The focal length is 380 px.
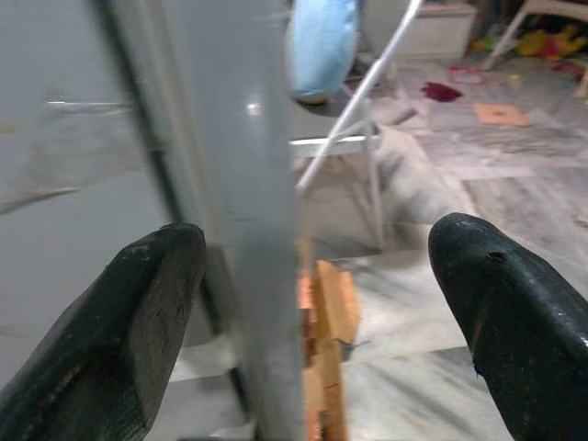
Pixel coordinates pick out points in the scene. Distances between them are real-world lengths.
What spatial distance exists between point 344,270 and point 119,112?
3.319 ft

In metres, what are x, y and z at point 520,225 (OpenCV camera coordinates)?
(0.731, 0.012, 1.211)

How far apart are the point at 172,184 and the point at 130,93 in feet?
0.091

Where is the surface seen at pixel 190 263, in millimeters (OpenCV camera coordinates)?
(-26, 10, 92)

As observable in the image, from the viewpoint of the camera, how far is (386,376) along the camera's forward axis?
2.851 ft

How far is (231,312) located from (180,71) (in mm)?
99

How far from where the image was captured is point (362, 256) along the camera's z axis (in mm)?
1111

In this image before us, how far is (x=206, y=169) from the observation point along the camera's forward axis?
0.338 feet

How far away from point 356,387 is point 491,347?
863 millimetres

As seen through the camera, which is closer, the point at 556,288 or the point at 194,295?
the point at 556,288

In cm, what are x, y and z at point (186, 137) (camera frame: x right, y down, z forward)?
(-2.8, -2.2, 9.7)

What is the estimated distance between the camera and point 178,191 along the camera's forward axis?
11.1cm

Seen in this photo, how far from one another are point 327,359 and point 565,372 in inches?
33.30

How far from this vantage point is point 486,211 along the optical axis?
1.258m

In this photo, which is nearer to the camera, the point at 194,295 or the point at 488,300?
the point at 488,300

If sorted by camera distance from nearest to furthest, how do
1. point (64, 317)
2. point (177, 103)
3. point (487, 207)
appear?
point (64, 317)
point (177, 103)
point (487, 207)

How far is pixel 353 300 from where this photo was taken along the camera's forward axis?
978 millimetres

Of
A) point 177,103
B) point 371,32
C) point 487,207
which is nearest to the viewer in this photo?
point 177,103

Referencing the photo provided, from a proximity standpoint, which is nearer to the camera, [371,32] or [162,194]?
[162,194]

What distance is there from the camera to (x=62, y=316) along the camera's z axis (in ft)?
0.205

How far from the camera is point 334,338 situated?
2.820 ft

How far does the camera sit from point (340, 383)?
2.641ft

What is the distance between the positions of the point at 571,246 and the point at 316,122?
892 mm
